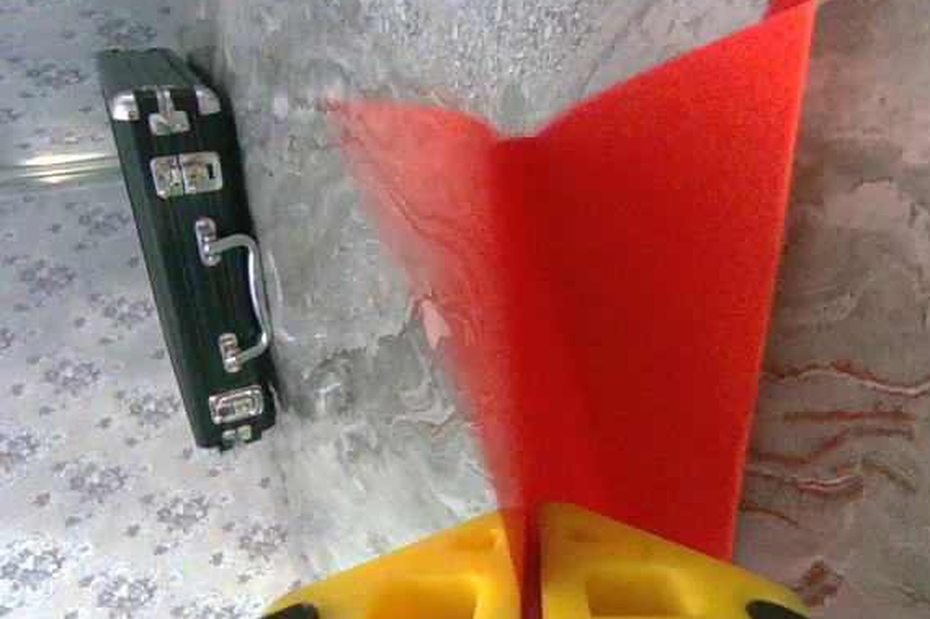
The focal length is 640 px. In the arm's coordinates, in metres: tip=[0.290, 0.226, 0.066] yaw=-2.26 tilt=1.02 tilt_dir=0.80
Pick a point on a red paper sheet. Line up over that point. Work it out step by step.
Red paper sheet: pixel (594, 253)
Where the gripper would land: (755, 432)
Offset right in the picture ≈ -0.034 m
Offset up in the picture ≈ 0.028 m
Picture right, in the arm's axes = (cos(yaw), sin(yaw)) = (cos(-2.26), sin(-2.26)) = (-0.636, -0.772)
Picture up, in the arm's axes = (-sin(yaw), cos(yaw)) = (0.772, -0.636)
Move = offset right × picture right + offset up × picture up = -0.034 × (-0.636, -0.772) + 0.028 × (0.772, -0.636) = (0.043, 0.008) m
New position = tip + move = (0.290, 0.226) + (0.043, 0.008) = (0.333, 0.234) m
Distance to move = √(0.043² + 0.008²) = 0.044 m
Lined up before the move (within 0.02 m)? 0.044 ≥ 0.02, so no
